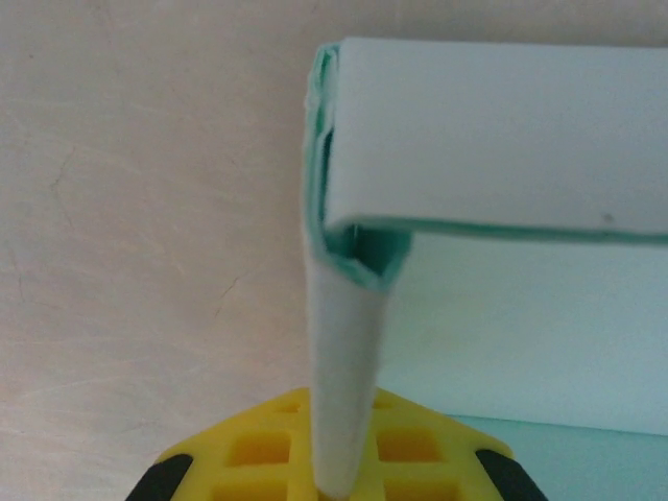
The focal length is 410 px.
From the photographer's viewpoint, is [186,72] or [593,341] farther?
[593,341]

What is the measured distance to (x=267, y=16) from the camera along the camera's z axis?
0.06m

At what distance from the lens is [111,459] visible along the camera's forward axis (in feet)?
0.56

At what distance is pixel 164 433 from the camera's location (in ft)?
0.49

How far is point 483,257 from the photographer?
0.268ft

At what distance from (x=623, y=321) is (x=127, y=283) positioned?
116mm

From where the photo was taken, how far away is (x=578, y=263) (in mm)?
81

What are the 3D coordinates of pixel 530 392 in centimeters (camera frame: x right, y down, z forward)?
(5.4, 3.7, 10.8)

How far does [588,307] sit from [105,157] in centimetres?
10.5

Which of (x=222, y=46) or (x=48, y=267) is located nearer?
(x=222, y=46)

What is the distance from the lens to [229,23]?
0.202 ft

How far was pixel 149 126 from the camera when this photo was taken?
0.241 ft

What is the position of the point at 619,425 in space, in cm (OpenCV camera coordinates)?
(8.1, 4.8, 11.3)

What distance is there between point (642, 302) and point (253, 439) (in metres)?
0.08

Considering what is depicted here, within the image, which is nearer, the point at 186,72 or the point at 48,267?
the point at 186,72

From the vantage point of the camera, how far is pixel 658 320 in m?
0.09

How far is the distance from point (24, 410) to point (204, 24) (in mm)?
158
